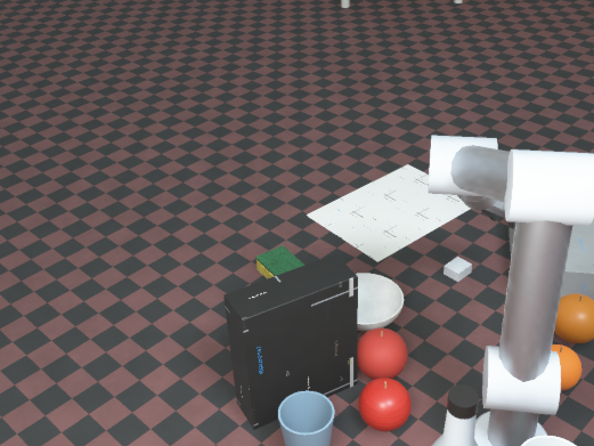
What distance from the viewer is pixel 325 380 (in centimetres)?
114.7

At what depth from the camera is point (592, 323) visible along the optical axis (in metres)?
1.20

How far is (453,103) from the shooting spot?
1.96 m

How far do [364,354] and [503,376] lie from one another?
10.13 inches

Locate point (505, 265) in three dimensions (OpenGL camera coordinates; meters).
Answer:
(0.383, -0.077, -1.413)

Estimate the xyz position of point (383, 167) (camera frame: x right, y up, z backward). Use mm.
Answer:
(193, 125, -1716)

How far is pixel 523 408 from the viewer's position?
0.96m

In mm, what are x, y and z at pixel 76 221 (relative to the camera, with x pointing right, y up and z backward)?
(-449, 3, -1587)

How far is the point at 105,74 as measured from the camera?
219.4cm

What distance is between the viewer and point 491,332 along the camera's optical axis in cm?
127.0

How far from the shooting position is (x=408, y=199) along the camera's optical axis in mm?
1606

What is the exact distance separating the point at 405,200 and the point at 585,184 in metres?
0.81

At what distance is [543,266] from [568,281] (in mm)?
479

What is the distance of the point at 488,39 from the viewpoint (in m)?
2.30

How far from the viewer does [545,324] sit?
907mm
